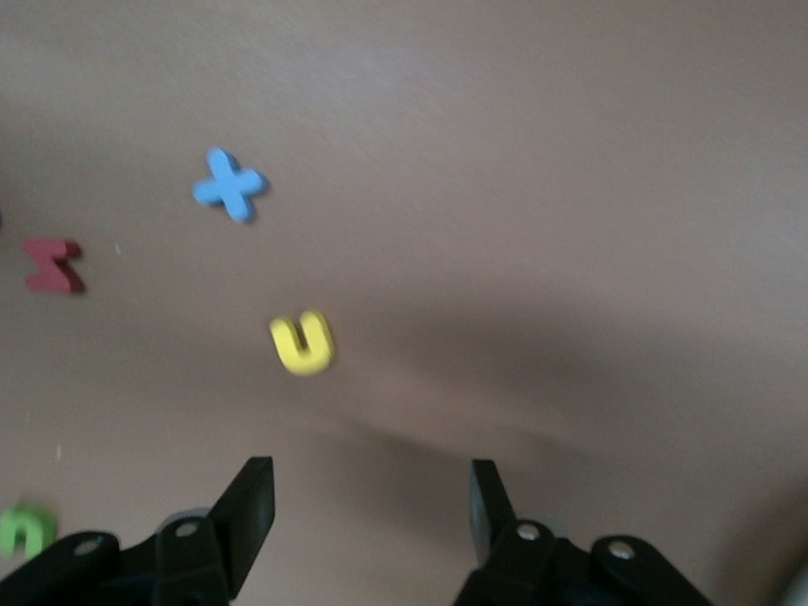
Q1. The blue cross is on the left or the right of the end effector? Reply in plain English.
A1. To bring the tool in line with the blue cross, nudge it left.

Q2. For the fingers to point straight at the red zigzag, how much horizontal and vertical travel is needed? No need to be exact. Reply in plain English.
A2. To line the gripper up with the red zigzag, it should move 146 millimeters left and 70 millimeters up.

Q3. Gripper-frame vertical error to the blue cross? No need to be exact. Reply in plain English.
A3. The gripper's vertical error to the blue cross, expressed in its own frame, is 104 millimeters up.

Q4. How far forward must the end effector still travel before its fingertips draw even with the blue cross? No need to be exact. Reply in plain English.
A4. To be level with the blue cross, the gripper must still advance 54 millimeters.

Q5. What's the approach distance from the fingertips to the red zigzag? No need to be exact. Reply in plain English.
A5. The axial distance from the jaws to the red zigzag is 61 millimeters.

